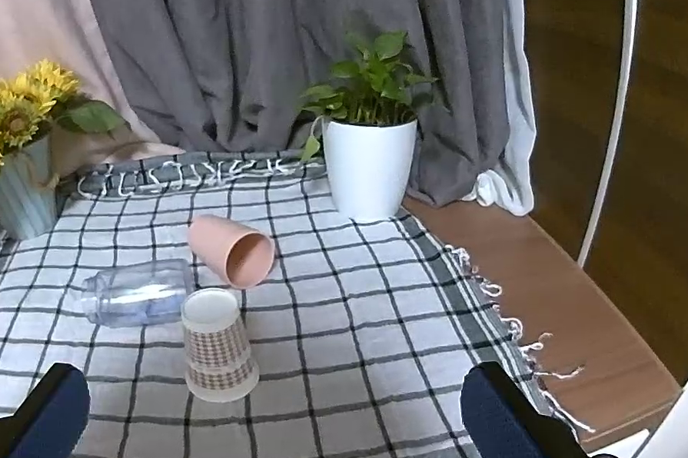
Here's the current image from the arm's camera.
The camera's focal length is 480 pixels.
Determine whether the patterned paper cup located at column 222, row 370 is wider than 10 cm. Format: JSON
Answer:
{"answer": false}
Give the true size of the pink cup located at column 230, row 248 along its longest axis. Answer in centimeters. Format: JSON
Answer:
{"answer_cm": 11.8}
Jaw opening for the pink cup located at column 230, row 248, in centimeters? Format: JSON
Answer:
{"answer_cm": 6.5}
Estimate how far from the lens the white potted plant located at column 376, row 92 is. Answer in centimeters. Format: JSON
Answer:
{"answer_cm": 62.0}
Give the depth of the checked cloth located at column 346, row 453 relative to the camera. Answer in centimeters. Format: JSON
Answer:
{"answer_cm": 36.9}
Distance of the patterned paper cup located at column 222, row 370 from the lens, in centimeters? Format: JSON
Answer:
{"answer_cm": 41.2}
